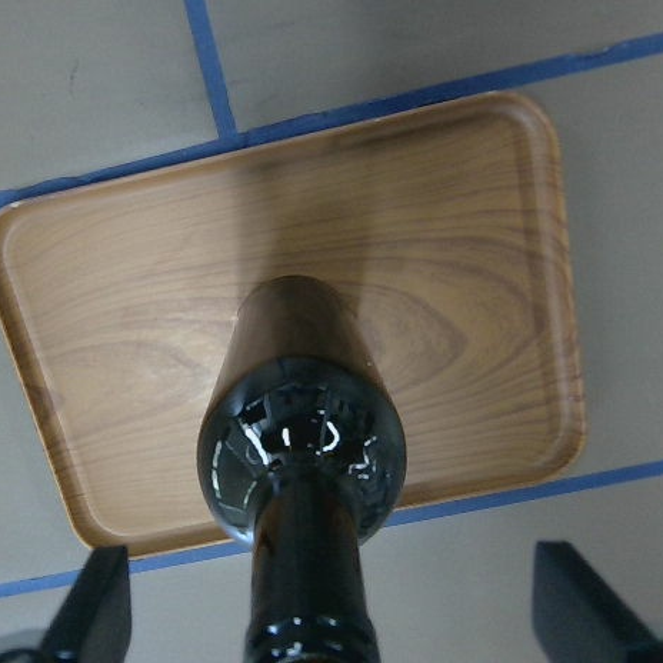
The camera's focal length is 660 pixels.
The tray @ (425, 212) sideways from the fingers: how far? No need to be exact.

Around 7 centimeters to the right.

